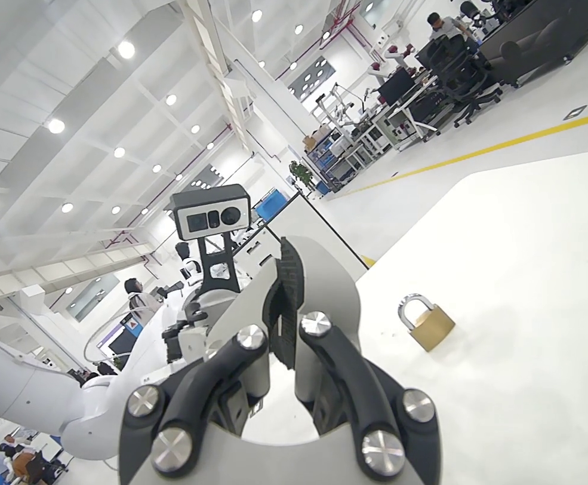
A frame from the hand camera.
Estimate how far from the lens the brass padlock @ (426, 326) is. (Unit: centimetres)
32.2
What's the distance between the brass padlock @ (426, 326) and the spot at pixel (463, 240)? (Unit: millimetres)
190
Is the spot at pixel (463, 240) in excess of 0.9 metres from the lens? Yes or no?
No.
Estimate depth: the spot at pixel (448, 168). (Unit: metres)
2.902
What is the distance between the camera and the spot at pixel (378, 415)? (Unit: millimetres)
64
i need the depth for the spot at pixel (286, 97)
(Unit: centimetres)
509.2
